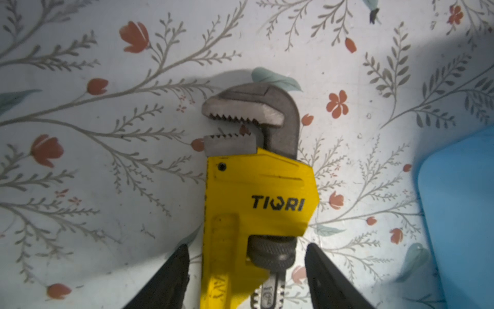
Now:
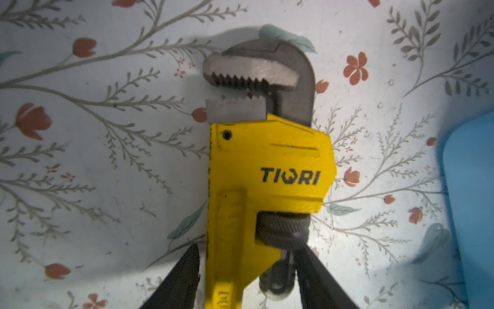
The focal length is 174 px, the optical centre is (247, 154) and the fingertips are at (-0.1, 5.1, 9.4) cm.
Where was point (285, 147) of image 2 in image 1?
[274, 178]
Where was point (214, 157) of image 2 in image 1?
[210, 186]
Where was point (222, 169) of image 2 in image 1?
[218, 196]
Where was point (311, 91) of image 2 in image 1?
[296, 128]
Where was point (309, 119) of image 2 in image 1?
[295, 151]
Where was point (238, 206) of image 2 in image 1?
[232, 229]
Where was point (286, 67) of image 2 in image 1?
[273, 109]
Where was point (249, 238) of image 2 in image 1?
[241, 259]
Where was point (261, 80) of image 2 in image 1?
[252, 120]
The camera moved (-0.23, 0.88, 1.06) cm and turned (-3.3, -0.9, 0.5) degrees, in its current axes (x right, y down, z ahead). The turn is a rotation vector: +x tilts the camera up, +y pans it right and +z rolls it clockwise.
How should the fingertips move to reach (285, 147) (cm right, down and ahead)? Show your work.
Match in image 1: (274, 178)
Lens distortion: small, but non-square pixels can throw off triangulation
Estimated depth ~ 7.7 cm
Right of the camera = (x - centre x) * depth / focal length = (285 - 247) * 7.7 / 174 = 1.7 cm
Down from the camera = (y - centre y) * depth / focal length = (147 - 154) * 7.7 / 174 = -0.3 cm
From the fingertips = (right, down, depth) - fingertips = (1.7, -0.3, 7.7) - (-0.1, 5.1, 9.4) = (1.8, -5.4, -1.7) cm
Would the fingertips close on that exact spot? no
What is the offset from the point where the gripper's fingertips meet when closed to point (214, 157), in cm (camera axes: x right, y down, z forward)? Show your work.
Match in image 1: (210, 186)
Lens distortion: small, but non-square pixels can throw off triangulation
Estimated depth ~ 7.6 cm
Right of the camera = (x - centre x) * depth / focal length = (214 - 247) * 7.6 / 174 = -1.4 cm
Down from the camera = (y - centre y) * depth / focal length = (157 - 154) * 7.6 / 174 = 0.1 cm
From the fingertips = (right, down, depth) - fingertips = (-1.4, 0.1, 7.6) - (-0.1, 5.1, 9.4) = (-1.3, -5.0, -1.8) cm
Would the fingertips close on that exact spot? no
